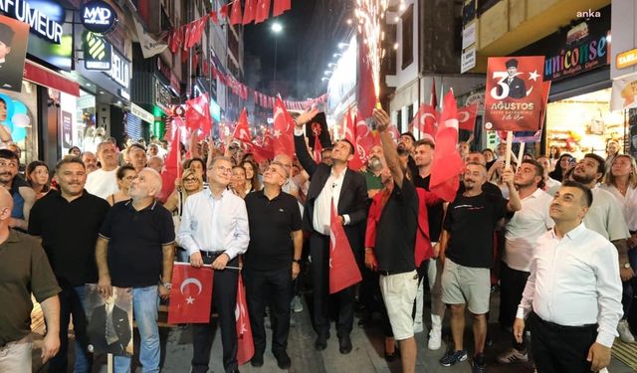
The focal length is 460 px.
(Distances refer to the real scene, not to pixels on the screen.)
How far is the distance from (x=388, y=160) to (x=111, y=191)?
3.95 m

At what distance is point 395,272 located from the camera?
4.27 m

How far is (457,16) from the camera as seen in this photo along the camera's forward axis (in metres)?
19.6

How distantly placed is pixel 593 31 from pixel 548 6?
1128 mm

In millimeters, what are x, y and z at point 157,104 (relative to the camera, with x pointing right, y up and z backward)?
(-8503, 4317, -24516)

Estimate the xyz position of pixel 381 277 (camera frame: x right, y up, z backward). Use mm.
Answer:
(604, -865, -4426)

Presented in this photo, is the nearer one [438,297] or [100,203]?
[100,203]

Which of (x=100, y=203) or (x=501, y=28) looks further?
(x=501, y=28)

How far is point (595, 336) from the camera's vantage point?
316 centimetres

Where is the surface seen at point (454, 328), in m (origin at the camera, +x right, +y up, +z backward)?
(1.44, -1.51, -4.90)

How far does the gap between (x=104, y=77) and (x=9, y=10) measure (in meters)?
6.14

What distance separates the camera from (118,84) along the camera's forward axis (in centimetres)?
1667

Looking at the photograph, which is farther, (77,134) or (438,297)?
(77,134)

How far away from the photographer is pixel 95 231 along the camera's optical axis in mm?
4117

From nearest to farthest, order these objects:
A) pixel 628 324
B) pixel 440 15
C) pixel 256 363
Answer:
1. pixel 256 363
2. pixel 628 324
3. pixel 440 15

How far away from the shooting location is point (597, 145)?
1205 centimetres

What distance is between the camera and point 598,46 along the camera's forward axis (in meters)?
10.2

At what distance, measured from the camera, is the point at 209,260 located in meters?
4.46

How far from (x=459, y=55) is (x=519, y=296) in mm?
16481

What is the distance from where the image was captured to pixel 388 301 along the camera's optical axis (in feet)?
14.2

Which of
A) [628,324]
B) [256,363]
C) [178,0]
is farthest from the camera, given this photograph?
[178,0]

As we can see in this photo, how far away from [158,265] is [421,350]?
3.08 metres

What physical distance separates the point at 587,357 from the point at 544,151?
36.1 ft
